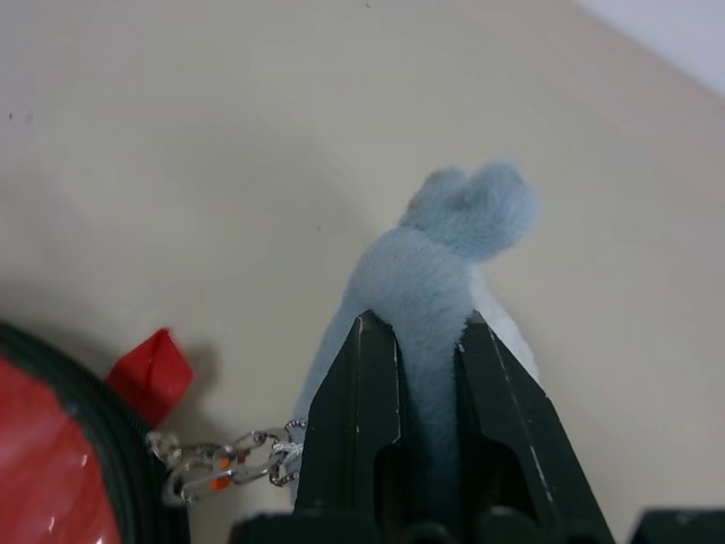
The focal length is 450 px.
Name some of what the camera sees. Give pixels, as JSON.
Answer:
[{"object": "short metal chain", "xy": [221, 474]}]

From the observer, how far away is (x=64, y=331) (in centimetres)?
16.4

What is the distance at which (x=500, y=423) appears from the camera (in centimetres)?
6.2

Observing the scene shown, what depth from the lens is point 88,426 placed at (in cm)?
13.6

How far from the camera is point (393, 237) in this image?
0.089 metres

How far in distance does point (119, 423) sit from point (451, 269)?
11.7cm

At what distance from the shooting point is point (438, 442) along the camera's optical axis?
7.0cm

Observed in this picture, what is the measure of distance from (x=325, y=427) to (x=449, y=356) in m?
0.023

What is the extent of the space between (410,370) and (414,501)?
2.0cm

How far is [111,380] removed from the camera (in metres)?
0.153

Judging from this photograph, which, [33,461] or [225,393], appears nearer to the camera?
[33,461]

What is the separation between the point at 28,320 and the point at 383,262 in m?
0.149

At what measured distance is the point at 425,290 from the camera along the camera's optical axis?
7.9 cm

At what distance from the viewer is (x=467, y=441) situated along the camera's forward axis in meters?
0.065

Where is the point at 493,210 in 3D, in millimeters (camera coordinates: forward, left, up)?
(80, -24, 11)

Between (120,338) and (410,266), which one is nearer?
(410,266)

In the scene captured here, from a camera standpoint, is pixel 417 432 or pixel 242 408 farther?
pixel 242 408

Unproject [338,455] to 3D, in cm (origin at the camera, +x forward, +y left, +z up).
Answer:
(6.0, 0.2, -2.4)
